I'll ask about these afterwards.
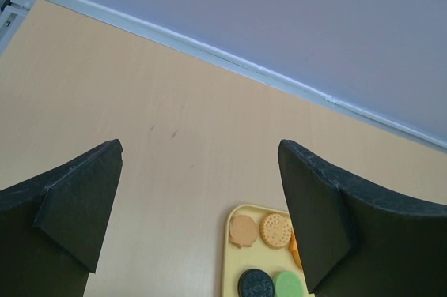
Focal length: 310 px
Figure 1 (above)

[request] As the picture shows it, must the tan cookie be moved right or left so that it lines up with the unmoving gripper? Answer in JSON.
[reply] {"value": "left"}
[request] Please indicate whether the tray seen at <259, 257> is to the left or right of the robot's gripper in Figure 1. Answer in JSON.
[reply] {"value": "right"}
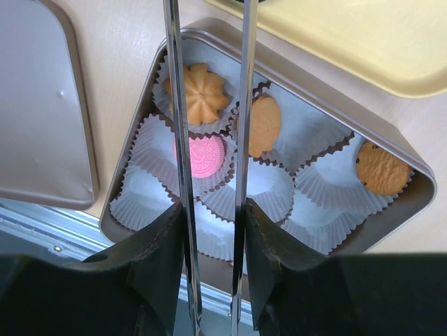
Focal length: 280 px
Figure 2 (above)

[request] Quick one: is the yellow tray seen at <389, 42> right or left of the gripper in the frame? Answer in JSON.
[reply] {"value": "right"}
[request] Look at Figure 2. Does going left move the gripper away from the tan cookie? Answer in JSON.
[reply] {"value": true}
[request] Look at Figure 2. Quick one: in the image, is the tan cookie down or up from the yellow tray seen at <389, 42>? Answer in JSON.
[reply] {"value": "down"}
